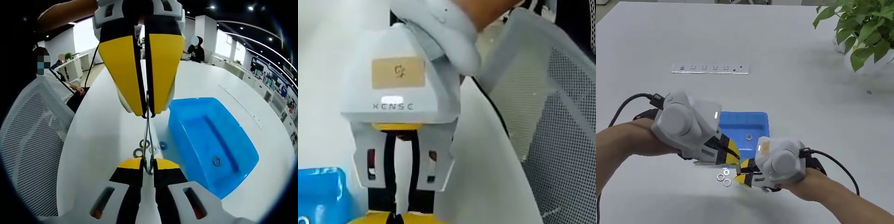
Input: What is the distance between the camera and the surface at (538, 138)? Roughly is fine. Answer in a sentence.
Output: Along the camera's viewing axis, the surface at (538, 138) is 327 mm out.
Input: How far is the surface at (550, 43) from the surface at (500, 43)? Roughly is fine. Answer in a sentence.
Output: From the surface at (550, 43) to the surface at (500, 43) it is 97 mm.
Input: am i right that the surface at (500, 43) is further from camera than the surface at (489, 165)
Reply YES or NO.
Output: YES
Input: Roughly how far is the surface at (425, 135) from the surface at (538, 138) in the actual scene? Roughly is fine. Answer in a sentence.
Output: The surface at (538, 138) lies at a distance from the surface at (425, 135) of about 237 mm.
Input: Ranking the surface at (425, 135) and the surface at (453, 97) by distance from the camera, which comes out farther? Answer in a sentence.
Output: Looking at the surface at (425, 135) and the surface at (453, 97), the one further back is the surface at (425, 135).
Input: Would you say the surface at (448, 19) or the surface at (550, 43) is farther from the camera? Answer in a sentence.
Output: Of the surface at (448, 19) and the surface at (550, 43), the more remote from the camera is the surface at (550, 43).
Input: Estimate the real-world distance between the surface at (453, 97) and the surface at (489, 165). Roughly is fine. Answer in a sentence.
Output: A straight line from the surface at (453, 97) to the surface at (489, 165) would be 186 mm long.
